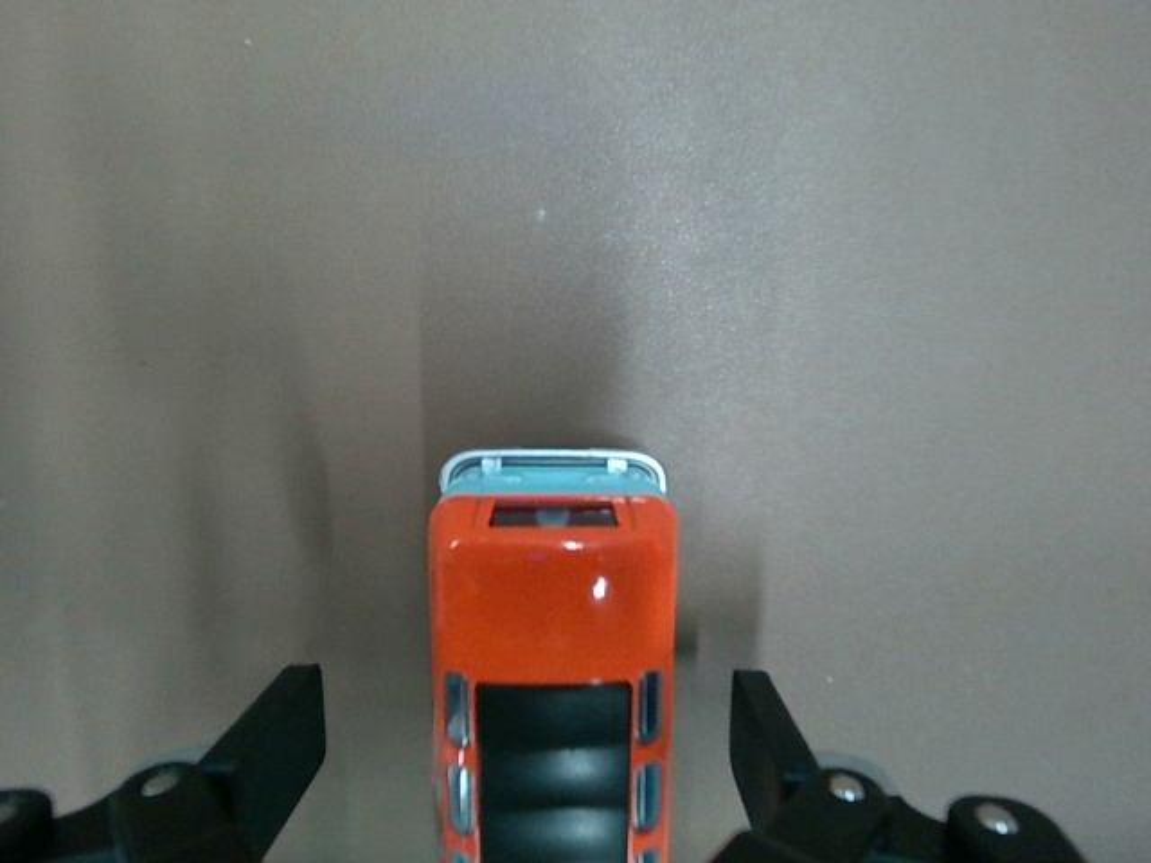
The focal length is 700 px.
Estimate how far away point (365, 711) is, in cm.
17.5
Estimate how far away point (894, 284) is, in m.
0.16
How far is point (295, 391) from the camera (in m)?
0.16
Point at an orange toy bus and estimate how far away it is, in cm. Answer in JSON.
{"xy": [549, 540], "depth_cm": 11.8}
